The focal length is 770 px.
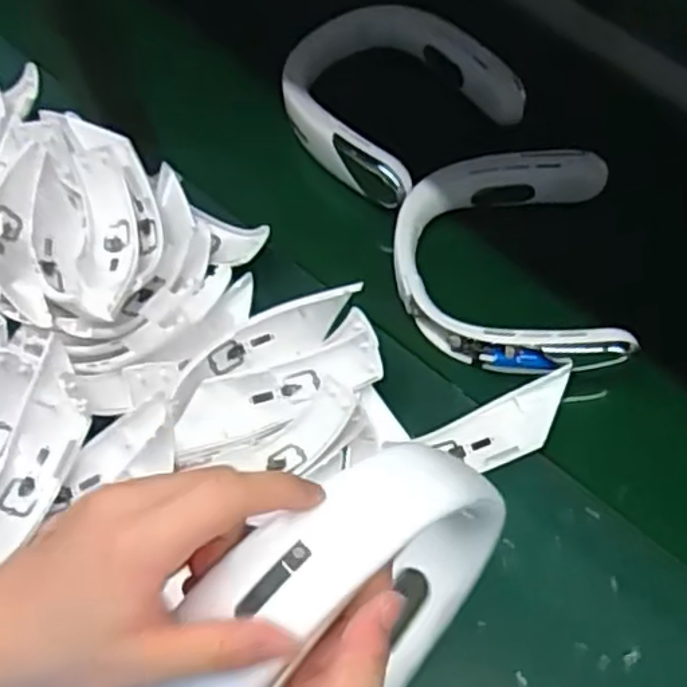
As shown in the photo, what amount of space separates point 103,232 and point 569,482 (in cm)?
45.2

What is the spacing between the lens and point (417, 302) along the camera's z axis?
26.80 inches

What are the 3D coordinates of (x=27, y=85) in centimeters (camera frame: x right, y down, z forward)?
(-28.9, -23.2, 79.6)

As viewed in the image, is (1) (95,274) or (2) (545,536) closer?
(2) (545,536)

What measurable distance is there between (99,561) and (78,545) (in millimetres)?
12

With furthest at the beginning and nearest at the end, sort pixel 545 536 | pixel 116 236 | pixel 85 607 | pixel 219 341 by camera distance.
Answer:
1. pixel 116 236
2. pixel 219 341
3. pixel 545 536
4. pixel 85 607

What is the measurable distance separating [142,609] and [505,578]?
0.369m

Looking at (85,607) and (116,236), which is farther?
(116,236)

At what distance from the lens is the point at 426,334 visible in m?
0.690

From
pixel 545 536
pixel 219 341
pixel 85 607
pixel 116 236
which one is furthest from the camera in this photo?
pixel 116 236

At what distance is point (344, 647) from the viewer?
0.272 meters

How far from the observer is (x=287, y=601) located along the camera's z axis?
0.948 ft

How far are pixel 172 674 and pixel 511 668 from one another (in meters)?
0.345

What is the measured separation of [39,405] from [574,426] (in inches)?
18.88

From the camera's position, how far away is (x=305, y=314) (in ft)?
2.169

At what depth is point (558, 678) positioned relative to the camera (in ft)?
1.747

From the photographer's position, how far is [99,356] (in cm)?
64.7

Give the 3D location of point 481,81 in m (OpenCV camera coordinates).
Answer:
(0.139, -0.253, 0.800)

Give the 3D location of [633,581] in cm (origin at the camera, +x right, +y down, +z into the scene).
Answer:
(22.6, 18.5, 56.3)

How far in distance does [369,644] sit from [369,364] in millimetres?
355

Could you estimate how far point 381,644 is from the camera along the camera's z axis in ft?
0.894

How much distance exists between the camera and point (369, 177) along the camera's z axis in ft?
2.463

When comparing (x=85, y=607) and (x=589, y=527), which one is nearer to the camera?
(x=85, y=607)
